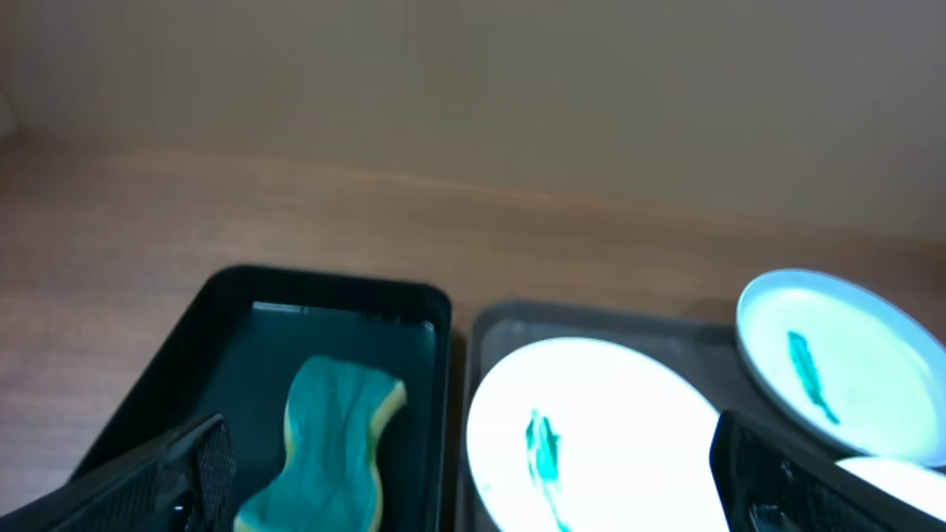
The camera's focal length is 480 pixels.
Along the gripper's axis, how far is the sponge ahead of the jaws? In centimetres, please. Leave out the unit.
16.4

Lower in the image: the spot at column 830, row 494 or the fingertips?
the spot at column 830, row 494

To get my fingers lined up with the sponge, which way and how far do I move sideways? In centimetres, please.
7.9 to the left

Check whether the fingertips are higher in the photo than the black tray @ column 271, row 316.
no

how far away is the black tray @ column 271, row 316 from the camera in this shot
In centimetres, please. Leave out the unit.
38.4

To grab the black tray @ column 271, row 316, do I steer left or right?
left

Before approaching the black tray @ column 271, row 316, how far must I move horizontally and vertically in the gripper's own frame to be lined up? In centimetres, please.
16.2 to the left and 13.3 down

